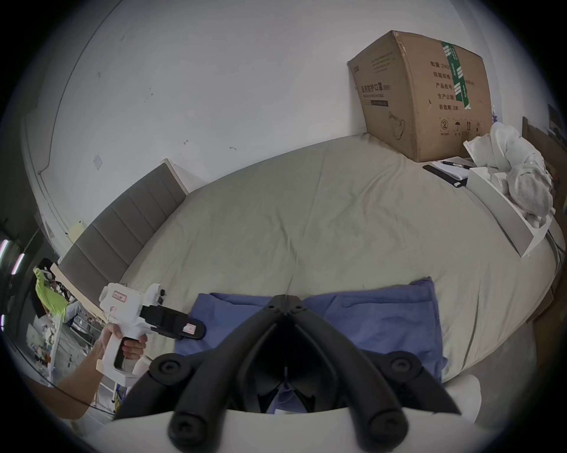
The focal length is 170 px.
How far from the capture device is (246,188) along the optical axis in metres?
0.77

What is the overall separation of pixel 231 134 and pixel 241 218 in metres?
0.79

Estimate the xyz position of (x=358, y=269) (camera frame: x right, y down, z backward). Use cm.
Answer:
(13.5, 7.7, -27.5)

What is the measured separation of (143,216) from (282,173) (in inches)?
36.94

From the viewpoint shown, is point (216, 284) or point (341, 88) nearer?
point (216, 284)

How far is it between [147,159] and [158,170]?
0.35 meters

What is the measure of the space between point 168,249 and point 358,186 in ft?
2.53

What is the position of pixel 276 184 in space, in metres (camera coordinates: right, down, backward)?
(-0.027, -0.175, -0.678)

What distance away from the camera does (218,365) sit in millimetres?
44

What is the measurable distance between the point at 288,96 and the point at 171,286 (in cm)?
113.9

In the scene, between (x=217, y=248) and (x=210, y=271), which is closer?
(x=210, y=271)

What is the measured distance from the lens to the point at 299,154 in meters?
0.92

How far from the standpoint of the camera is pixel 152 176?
0.96 m

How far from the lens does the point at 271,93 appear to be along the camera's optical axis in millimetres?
830

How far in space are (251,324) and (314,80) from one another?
117.6cm

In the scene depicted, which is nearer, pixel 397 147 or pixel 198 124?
pixel 397 147

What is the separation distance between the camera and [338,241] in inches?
13.47

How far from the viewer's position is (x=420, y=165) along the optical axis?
43.9cm

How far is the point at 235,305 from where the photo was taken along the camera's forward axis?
0.29 metres

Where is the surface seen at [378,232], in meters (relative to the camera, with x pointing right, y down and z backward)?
(0.200, 0.011, -0.318)

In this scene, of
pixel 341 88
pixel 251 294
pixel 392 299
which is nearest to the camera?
pixel 392 299

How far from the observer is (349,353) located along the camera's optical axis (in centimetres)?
4.9

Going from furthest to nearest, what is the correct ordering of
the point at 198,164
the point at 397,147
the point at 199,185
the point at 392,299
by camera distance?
the point at 199,185, the point at 198,164, the point at 397,147, the point at 392,299
